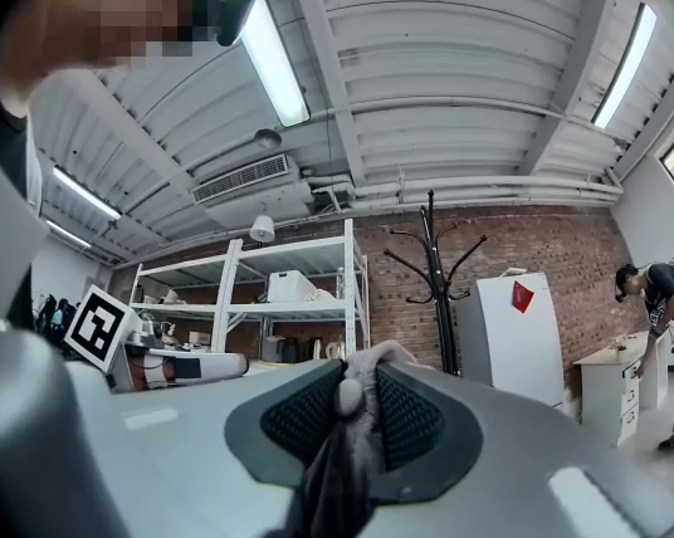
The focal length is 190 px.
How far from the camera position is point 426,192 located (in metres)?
1.606

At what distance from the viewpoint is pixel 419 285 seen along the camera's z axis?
5.242 feet

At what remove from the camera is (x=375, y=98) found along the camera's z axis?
115.2cm

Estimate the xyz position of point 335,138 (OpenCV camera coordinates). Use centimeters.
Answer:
(-4.0, -118.9, 153.9)

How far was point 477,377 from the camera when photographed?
0.924m

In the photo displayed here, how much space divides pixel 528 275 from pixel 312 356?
162.9 centimetres

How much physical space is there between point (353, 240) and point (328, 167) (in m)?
1.022

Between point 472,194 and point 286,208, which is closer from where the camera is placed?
point 472,194

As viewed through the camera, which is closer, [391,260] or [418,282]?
[418,282]

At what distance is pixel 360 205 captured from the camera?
1789mm

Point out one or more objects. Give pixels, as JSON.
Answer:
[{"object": "cap", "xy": [340, 456]}]

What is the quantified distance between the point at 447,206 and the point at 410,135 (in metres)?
0.838

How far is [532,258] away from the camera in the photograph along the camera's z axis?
1312 millimetres

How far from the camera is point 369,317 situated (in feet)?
5.167

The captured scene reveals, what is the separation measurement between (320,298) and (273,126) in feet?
4.892

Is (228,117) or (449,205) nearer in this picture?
(228,117)

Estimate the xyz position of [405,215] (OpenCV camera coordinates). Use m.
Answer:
(0.727, -0.577, 1.903)

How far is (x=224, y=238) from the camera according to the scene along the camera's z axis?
250.3cm
